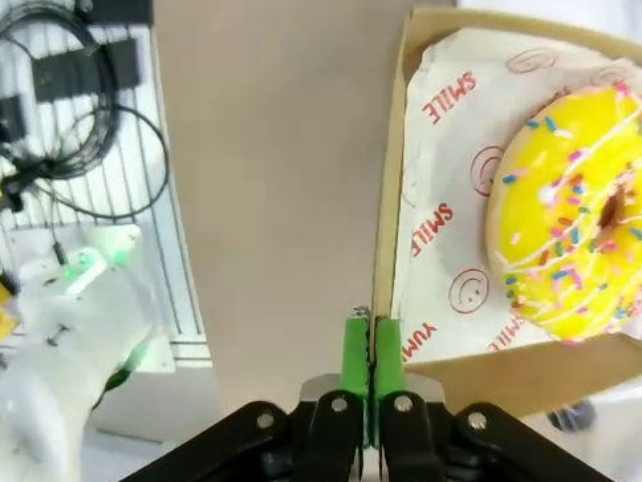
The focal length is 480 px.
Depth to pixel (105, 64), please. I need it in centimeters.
49.2 centimeters.
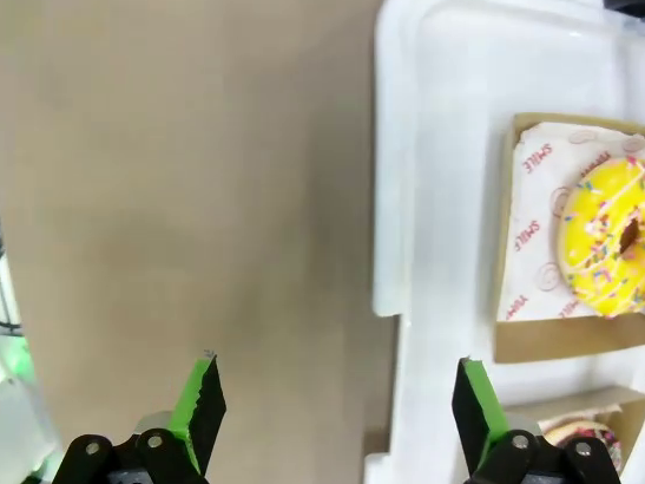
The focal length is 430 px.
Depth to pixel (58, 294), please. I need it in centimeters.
24.1 centimeters.
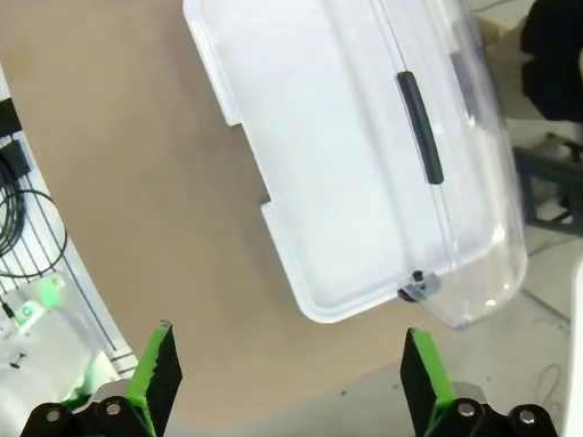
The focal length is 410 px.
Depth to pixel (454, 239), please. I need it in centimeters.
54.5 centimeters.
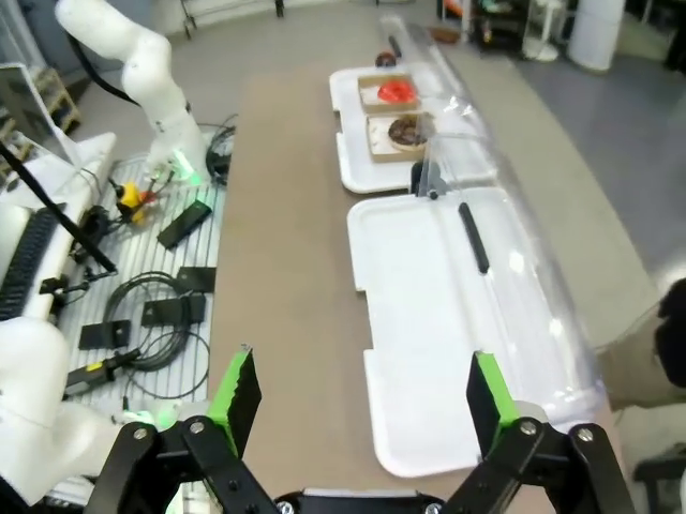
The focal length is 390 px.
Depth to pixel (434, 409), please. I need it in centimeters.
49.5 centimeters.
